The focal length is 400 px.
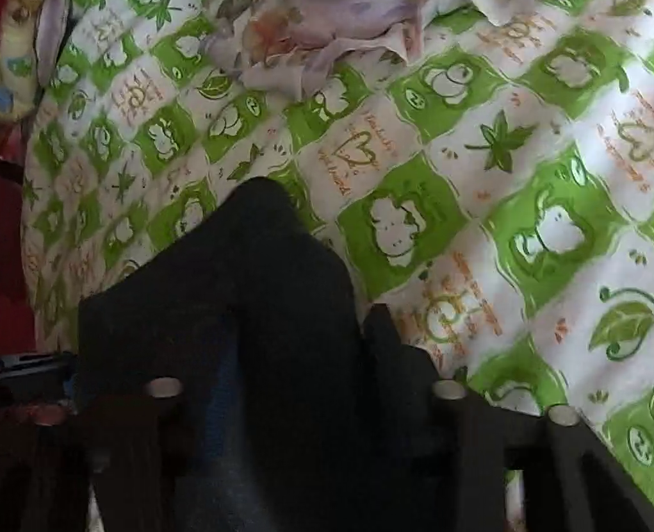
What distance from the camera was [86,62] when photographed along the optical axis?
223mm

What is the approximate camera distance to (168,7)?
21.0 centimetres

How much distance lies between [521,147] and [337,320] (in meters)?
0.09

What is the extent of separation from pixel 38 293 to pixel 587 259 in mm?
361

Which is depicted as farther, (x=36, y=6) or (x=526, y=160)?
(x=36, y=6)

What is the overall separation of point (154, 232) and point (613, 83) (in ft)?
0.75

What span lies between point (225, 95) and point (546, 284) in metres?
0.20

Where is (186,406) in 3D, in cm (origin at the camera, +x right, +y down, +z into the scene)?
(-3.0, 3.2, 7.9)

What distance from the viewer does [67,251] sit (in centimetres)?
24.8

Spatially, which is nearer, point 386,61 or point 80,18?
point 386,61

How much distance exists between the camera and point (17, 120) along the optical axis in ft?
0.92

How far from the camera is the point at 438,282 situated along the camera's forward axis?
0.420 feet

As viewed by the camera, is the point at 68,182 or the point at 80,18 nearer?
the point at 80,18

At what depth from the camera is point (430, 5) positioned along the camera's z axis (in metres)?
0.15

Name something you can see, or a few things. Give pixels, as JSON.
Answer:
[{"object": "pants", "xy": [265, 275]}]

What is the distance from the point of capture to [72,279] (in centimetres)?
23.3

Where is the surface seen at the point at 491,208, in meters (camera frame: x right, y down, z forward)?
(0.056, -0.018, 0.125)

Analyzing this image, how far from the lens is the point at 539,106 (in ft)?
0.41
